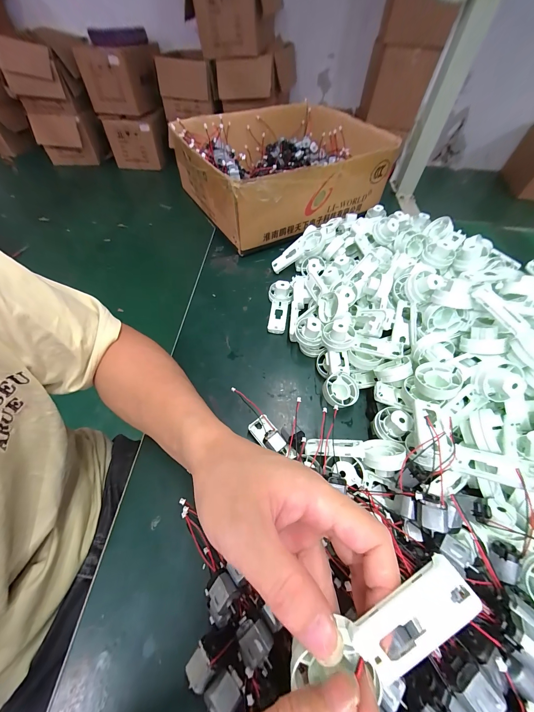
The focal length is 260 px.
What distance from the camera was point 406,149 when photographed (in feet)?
1.982

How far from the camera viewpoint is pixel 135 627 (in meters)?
0.206

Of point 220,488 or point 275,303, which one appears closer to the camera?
point 220,488

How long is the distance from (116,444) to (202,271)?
336 millimetres

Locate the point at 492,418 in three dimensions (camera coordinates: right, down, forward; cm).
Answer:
(21.6, 6.0, 24.9)

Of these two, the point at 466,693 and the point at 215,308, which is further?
the point at 215,308

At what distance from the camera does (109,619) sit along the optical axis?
20.7 cm

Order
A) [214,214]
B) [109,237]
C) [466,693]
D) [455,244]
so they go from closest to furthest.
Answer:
1. [466,693]
2. [455,244]
3. [214,214]
4. [109,237]

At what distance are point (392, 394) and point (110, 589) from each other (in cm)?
32.4

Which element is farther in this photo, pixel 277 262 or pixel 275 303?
pixel 277 262

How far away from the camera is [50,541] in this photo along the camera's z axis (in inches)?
11.41

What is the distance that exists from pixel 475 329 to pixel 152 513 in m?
0.372

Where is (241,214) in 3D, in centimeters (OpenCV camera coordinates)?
(-4.1, -22.7, 41.5)

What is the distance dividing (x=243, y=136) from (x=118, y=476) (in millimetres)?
749

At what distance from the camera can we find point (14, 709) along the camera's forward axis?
0.885 ft

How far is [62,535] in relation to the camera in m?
0.298

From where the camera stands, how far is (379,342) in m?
0.320

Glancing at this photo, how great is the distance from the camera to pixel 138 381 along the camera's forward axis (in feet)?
0.809

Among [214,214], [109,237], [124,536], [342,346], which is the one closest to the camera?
[124,536]

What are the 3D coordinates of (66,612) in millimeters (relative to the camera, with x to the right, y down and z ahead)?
(-230, 294, 296)

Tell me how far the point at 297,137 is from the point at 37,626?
97.6 cm

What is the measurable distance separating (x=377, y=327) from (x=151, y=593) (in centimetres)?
33.1

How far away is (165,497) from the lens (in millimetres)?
254
